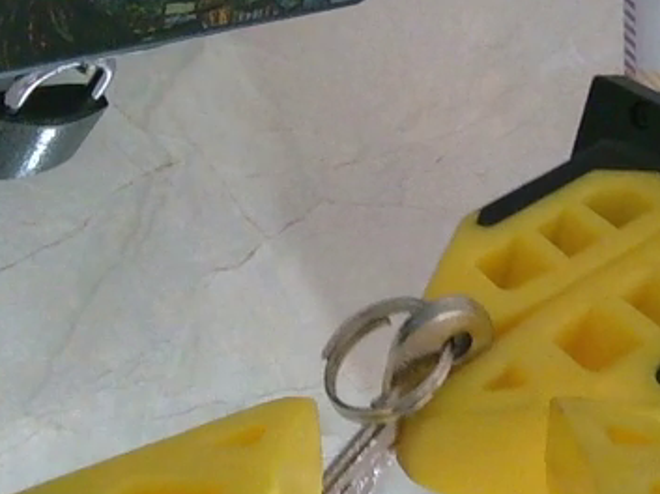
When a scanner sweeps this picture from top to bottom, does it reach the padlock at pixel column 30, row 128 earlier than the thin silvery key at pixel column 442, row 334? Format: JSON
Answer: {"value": "yes"}
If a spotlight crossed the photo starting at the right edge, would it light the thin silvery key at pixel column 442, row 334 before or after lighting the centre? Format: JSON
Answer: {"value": "before"}
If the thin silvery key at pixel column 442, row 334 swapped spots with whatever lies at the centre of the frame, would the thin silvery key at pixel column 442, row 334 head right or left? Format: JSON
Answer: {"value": "left"}
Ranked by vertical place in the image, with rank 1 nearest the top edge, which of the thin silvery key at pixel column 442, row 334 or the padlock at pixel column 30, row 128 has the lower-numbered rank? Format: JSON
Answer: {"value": "the padlock"}
